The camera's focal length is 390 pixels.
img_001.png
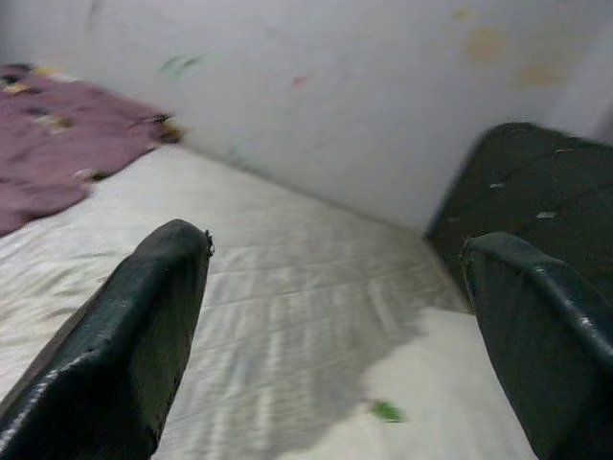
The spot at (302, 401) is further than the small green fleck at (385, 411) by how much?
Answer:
It's 13.5 centimetres farther away.
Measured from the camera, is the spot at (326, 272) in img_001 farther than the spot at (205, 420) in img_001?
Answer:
yep
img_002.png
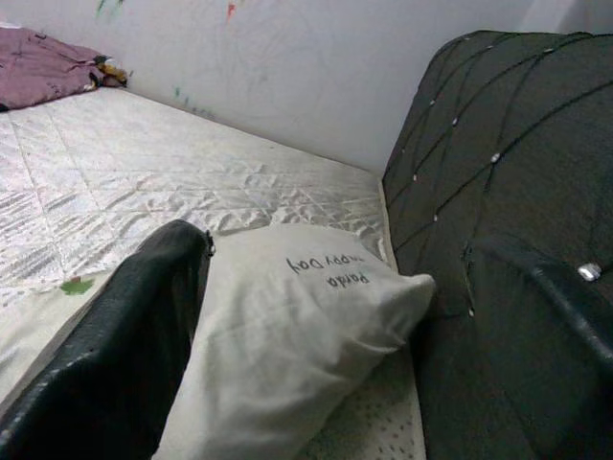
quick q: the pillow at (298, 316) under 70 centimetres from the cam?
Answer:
yep
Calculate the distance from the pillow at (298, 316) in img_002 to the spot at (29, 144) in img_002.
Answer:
That's roughly 86.1 centimetres.
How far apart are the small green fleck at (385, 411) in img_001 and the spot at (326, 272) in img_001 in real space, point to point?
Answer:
~54.8 centimetres
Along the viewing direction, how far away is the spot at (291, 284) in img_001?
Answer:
It's 90.4 centimetres away.
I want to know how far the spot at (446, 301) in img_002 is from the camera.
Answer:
That's 61.9 centimetres.
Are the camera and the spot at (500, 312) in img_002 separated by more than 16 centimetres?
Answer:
nope
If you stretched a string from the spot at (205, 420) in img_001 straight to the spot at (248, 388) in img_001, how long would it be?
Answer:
They're about 8.8 centimetres apart.
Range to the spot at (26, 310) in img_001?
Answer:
It's roughly 56.8 centimetres from the lens.
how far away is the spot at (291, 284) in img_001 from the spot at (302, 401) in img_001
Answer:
Approximately 32.5 centimetres.
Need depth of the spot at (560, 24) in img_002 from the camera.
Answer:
I'd say 99.4 centimetres.
